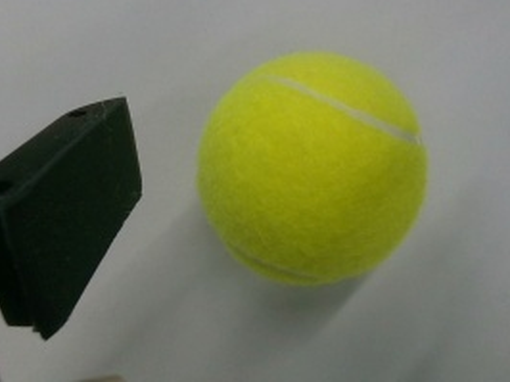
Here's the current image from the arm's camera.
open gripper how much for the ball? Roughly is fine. 59 millimeters
